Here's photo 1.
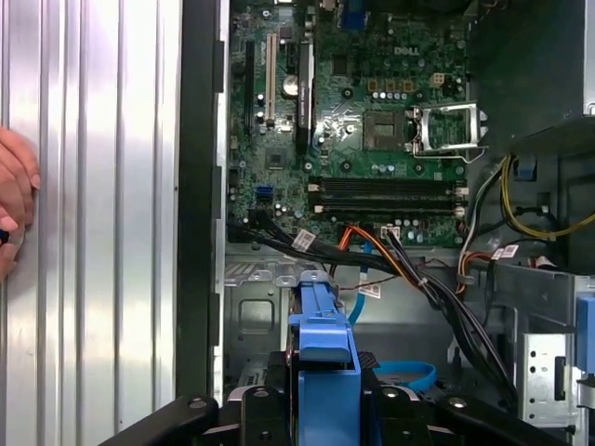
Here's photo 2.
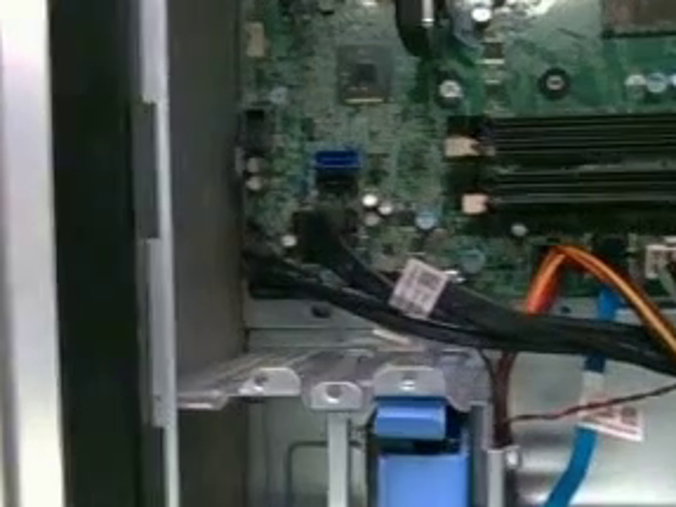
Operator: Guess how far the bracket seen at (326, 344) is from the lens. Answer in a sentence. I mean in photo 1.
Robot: The camera is separated from the bracket seen at (326, 344) by 12.8 centimeters.
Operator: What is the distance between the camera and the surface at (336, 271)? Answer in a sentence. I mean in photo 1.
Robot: Relative to the camera, the surface at (336, 271) sits at a depth of 33.0 centimeters.
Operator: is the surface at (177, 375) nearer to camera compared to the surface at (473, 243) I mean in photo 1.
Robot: Yes
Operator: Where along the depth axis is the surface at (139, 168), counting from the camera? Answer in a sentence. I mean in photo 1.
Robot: Looking through the camera, the surface at (139, 168) is about 38.8 centimeters away.
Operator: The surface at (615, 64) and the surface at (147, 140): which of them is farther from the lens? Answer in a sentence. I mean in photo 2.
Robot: Measured from the camera, the farther of the surface at (615, 64) and the surface at (147, 140) is the surface at (615, 64).
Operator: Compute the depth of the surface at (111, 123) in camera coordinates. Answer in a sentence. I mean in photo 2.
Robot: In camera coordinates, the surface at (111, 123) has a depth of 21.7 centimeters.
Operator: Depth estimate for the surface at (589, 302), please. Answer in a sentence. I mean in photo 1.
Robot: The distance between the camera and the surface at (589, 302) comes out to 22.7 centimeters.
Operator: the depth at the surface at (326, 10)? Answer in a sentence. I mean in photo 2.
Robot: In camera coordinates, the surface at (326, 10) has a depth of 36.5 centimeters.
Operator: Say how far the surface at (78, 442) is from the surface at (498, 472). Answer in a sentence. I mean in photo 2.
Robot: distance from the surface at (78, 442) to the surface at (498, 472) is roughly 10.2 centimeters
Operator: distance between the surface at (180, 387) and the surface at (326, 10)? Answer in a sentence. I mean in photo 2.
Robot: Taking depth into account, the surface at (180, 387) and the surface at (326, 10) are 18.1 centimeters apart.
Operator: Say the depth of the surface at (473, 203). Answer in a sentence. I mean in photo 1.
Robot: The camera is separated from the surface at (473, 203) by 38.5 centimeters.
